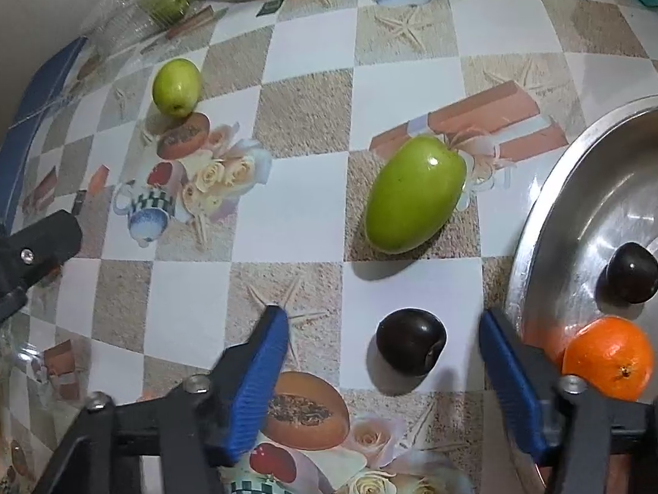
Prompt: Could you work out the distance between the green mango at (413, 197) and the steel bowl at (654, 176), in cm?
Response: Roughly 13.4 centimeters.

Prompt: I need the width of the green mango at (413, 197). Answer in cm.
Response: Roughly 3.5 centimeters.

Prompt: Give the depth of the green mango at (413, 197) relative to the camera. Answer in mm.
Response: Roughly 148 millimeters.

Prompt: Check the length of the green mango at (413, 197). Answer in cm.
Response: Roughly 5.3 centimeters.

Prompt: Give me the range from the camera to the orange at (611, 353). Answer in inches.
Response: Roughly 4.3 inches.

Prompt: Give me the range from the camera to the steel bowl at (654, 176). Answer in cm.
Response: Roughly 15.4 centimeters.

